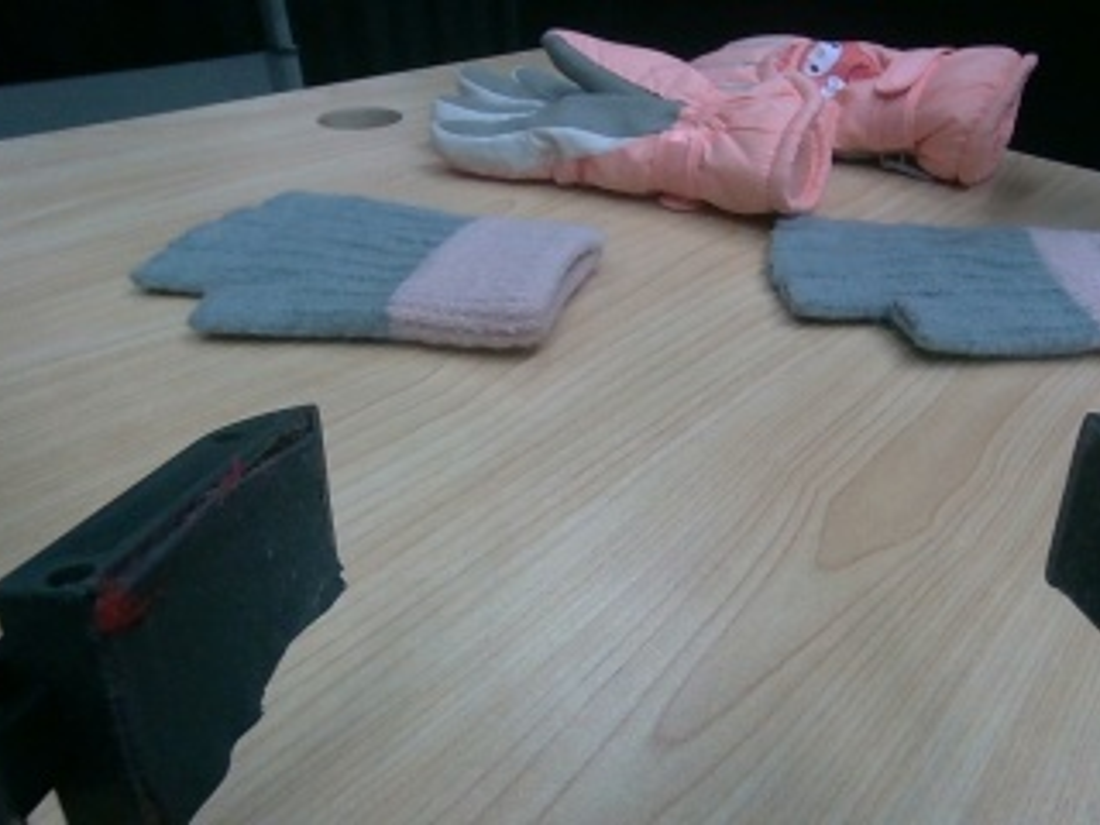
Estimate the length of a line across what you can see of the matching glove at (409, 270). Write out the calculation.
Actual size: about 15.8 cm
Endpoints: (153, 259), (582, 279)
Size in the image = sqrt((582 - 153)^2 + (279 - 259)^2) = 429 px
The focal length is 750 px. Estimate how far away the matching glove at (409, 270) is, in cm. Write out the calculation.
Depth = focal length * actual size / size in the image = 750 * 15.8 / 429 = 27.6 cm
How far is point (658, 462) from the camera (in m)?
0.20
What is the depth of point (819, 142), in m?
0.33
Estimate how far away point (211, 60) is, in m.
1.53
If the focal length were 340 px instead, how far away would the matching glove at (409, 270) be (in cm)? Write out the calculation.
Depth = focal length * actual size / size in the image = 340 * 15.8 / 429 = 12.5 cm
